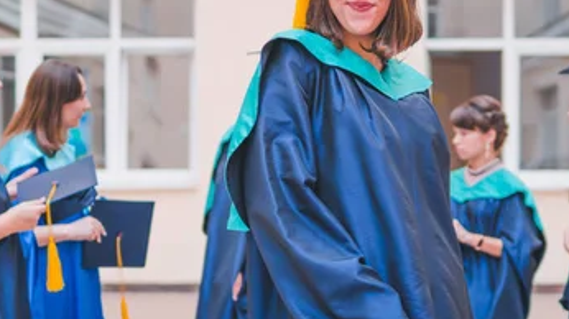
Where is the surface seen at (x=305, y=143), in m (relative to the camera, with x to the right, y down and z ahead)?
(0.05, -0.04, 2.48)

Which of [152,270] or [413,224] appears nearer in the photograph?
[413,224]

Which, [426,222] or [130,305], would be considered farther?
[130,305]

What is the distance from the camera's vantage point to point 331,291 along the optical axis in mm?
2346

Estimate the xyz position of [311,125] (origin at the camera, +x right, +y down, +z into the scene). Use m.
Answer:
(0.07, -0.08, 2.52)

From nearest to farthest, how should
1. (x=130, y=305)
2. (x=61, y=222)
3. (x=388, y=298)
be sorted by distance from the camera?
(x=388, y=298) → (x=61, y=222) → (x=130, y=305)

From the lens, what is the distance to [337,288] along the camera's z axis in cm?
234

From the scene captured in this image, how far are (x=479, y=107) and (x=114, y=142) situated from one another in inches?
275

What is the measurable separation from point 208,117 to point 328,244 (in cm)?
871

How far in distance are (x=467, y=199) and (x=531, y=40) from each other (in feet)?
22.1

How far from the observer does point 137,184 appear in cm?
1125

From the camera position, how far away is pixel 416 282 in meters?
2.47

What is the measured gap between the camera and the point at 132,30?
11.5 meters

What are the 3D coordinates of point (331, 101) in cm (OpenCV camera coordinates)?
(12, -14, 252)

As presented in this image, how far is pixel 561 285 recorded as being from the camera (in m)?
11.0

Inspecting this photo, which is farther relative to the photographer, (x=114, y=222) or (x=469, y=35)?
(x=469, y=35)

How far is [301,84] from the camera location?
2.51 meters

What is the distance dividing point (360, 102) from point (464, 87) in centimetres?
914

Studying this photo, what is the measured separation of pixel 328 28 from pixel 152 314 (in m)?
7.34

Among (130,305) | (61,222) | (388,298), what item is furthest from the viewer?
(130,305)

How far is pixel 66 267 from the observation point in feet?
15.0

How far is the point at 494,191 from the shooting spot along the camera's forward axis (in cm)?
499

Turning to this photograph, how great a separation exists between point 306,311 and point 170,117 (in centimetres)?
929
